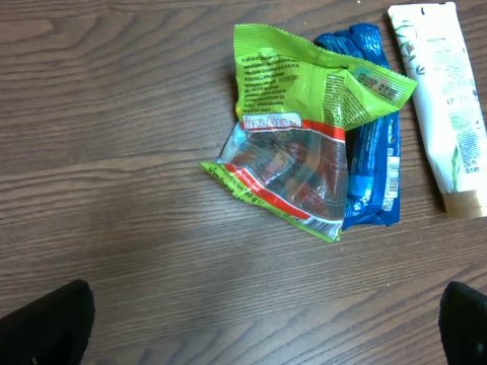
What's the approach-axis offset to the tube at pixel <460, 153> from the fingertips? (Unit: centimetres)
20.8 cm.
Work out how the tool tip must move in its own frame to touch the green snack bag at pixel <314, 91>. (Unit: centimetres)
It's 3.9 cm to the right, 2.5 cm up and 18.1 cm forward in the gripper's frame.
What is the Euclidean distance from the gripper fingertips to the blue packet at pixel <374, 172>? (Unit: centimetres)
21.3 cm in a straight line.
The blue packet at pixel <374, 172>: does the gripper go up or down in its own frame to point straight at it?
For pointing at the blue packet at pixel <374, 172>, the required vertical shift in the gripper frame is down.
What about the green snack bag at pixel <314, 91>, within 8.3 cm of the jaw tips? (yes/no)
no
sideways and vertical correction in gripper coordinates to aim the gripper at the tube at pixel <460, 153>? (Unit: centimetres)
The sideways and vertical offset from the gripper's axis to the tube at pixel <460, 153> is 18.0 cm to the right and 3.4 cm down.
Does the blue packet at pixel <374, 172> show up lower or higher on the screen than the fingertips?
In the picture, the blue packet at pixel <374, 172> appears higher than the fingertips.
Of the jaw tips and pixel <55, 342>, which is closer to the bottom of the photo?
Pixel <55, 342> is nearer the bottom of the photo than the jaw tips.
